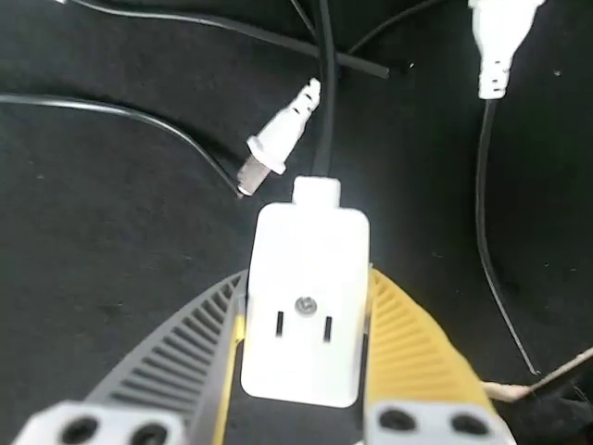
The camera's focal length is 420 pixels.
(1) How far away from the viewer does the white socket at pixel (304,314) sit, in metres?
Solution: 0.116m, roughly.
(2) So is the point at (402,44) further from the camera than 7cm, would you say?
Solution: Yes.
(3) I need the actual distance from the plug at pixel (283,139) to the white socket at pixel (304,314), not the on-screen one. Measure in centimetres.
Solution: About 7.8cm apart.
